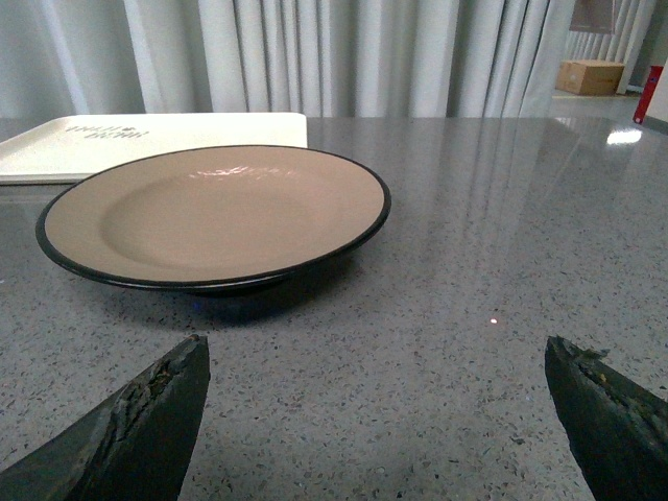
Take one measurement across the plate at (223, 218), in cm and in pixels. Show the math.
Real size ≈ 20.9 cm
Opposite edges: (36, 234), (389, 204)
Apparent size = sqrt((389 - 36)^2 + (234 - 204)^2) = 354 px
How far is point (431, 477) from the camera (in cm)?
16.1
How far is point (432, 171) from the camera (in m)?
0.471
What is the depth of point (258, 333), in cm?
23.3
